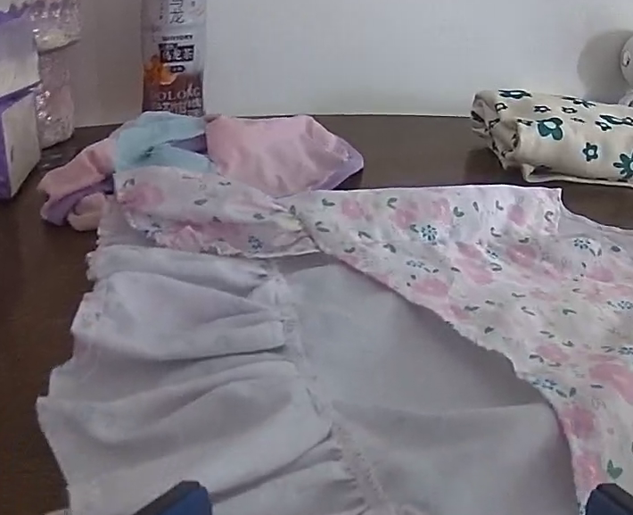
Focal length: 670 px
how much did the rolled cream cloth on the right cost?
Can't tell its price from a photo.
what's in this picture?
A floral garment with a ruffle spread on a dark table, with more folded cloth, a bottle and some packaging behind it.
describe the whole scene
A white garment with pink flowers lies partly folded over on a dark brown tabletop, its plain pale inside and ruffle showing. Behind it are a crumpled pink and blue cloth, a rolled cream cloth with green flowers, and a bottle against a white wall. Two dark blue gripper tips poke in at the bottom edge.
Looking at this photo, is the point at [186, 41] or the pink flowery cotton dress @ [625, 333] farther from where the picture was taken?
point at [186, 41]
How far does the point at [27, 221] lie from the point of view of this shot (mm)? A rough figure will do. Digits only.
432
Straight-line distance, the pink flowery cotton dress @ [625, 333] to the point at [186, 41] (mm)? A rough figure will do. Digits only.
476
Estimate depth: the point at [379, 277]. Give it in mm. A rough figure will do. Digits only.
337
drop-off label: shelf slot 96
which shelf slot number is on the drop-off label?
The label says slot 96.
